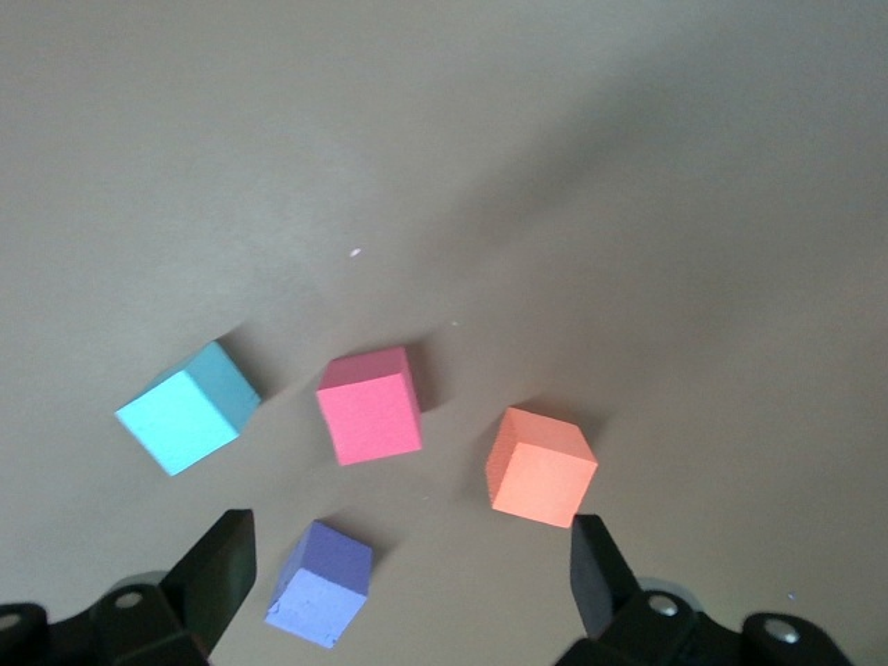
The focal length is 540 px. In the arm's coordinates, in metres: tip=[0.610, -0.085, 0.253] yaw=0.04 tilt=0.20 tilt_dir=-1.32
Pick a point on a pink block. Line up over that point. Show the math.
Pink block: at (365, 391)
Going straight down, the gripper lands at: (419, 325)
Error right in the image ≈ -0.037 m
Error up in the image ≈ -0.031 m
Image right, in the arm's axes = (cos(yaw), sin(yaw)) = (cos(0.04), sin(0.04)) = (0.999, 0.040)
Image up, in the arm's axes = (-sin(yaw), cos(yaw)) = (-0.040, 0.999)
Move = error right * image right + error up * image up = -0.037 * (0.999, 0.040) + (-0.031) * (-0.040, 0.999) = (-0.036, -0.032) m
Goal = tip + move = (0.610, -0.085) + (-0.036, -0.032) = (0.574, -0.117) m
Length of the move = sqrt((-0.036)^2 + (-0.032)^2) = 0.048 m
Already lined up (within 0.02 m)? 0.048 >= 0.02, so no
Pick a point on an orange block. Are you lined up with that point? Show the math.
Orange block: at (541, 464)
Going straight down, the gripper lands at: (419, 325)
Error right in the image ≈ 0.085 m
Error up in the image ≈ -0.092 m
Image right, in the arm's axes = (cos(yaw), sin(yaw)) = (cos(0.04), sin(0.04)) = (0.999, 0.040)
Image up, in the arm's axes = (-sin(yaw), cos(yaw)) = (-0.040, 0.999)
Move = error right * image right + error up * image up = 0.085 * (0.999, 0.040) + (-0.092) * (-0.040, 0.999) = (0.089, -0.089) m
Goal = tip + move = (0.610, -0.085) + (0.089, -0.089) = (0.699, -0.174) m
Length of the move = sqrt(0.089^2 + (-0.089)^2) = 0.126 m
Lined up (within 0.02 m)? 0.126 >= 0.02, so no
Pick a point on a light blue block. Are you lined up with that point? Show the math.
Light blue block: at (199, 405)
Going straight down, the gripper lands at: (419, 325)
Error right in the image ≈ -0.149 m
Error up in the image ≈ -0.035 m
Image right, in the arm's axes = (cos(yaw), sin(yaw)) = (cos(0.04), sin(0.04)) = (0.999, 0.040)
Image up, in the arm's axes = (-sin(yaw), cos(yaw)) = (-0.040, 0.999)
Move = error right * image right + error up * image up = -0.149 * (0.999, 0.040) + (-0.035) * (-0.040, 0.999) = (-0.147, -0.041) m
Goal = tip + move = (0.610, -0.085) + (-0.147, -0.041) = (0.463, -0.126) m
Length of the move = sqrt((-0.147)^2 + (-0.041)^2) = 0.153 m
Lined up (within 0.02 m)? 0.153 >= 0.02, so no
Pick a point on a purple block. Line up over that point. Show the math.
Purple block: at (322, 588)
Going straight down, the gripper lands at: (419, 325)
Error right in the image ≈ -0.082 m
Error up in the image ≈ -0.196 m
Image right, in the arm's axes = (cos(yaw), sin(yaw)) = (cos(0.04), sin(0.04)) = (0.999, 0.040)
Image up, in the arm's axes = (-sin(yaw), cos(yaw)) = (-0.040, 0.999)
Move = error right * image right + error up * image up = -0.082 * (0.999, 0.040) + (-0.196) * (-0.040, 0.999) = (-0.074, -0.199) m
Goal = tip + move = (0.610, -0.085) + (-0.074, -0.199) = (0.536, -0.284) m
Length of the move = sqrt((-0.074)^2 + (-0.199)^2) = 0.212 m
Already lined up (within 0.02 m)? 0.212 >= 0.02, so no
